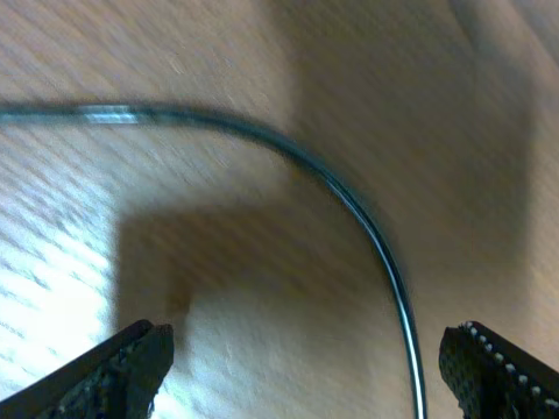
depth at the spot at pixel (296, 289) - 4.4 in
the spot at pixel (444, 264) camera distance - 4.6 in
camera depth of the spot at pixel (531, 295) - 4.9 in
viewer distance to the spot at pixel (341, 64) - 4.2 in
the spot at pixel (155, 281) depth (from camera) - 4.2 in
